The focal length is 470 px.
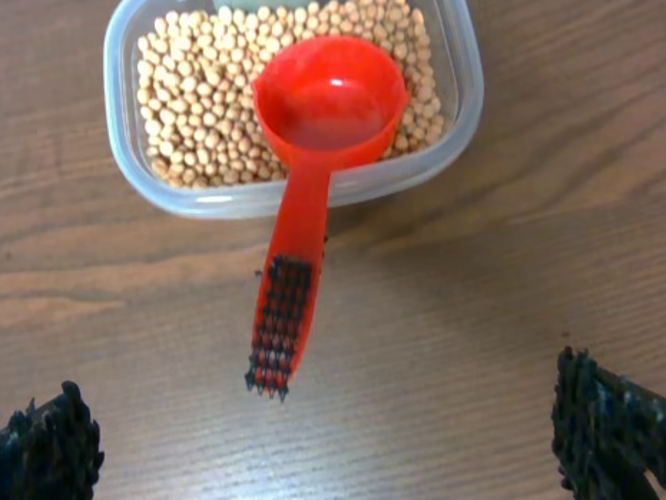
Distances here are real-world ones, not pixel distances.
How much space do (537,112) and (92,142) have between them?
0.262 metres

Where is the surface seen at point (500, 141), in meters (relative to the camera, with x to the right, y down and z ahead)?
(0.095, -0.062, 0.269)

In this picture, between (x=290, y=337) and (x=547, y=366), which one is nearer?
(x=290, y=337)

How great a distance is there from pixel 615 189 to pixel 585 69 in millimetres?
74

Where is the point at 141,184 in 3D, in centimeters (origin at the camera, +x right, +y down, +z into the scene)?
(-8.1, -2.8, 19.1)

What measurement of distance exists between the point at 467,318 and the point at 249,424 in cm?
12.8

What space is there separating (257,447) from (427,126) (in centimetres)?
18.1

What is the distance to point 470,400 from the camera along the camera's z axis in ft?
0.802

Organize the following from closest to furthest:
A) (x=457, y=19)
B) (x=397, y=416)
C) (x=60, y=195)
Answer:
(x=457, y=19), (x=397, y=416), (x=60, y=195)

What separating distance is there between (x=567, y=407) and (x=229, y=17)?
216mm

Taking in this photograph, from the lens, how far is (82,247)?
0.259 m

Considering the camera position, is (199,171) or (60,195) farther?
(60,195)

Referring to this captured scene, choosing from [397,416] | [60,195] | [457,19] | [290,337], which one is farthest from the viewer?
[60,195]

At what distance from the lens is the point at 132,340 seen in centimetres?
25.0

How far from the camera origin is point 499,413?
243 mm

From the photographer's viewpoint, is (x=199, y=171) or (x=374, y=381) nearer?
(x=199, y=171)

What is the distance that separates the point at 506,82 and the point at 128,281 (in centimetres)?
24.6

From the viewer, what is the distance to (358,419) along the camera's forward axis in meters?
0.243

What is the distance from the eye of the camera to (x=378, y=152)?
0.196m

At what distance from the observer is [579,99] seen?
0.273 m

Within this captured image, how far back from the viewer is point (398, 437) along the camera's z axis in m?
0.241

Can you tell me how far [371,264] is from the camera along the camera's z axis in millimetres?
257

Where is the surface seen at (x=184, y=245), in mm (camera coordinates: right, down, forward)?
(-85, -2, 259)
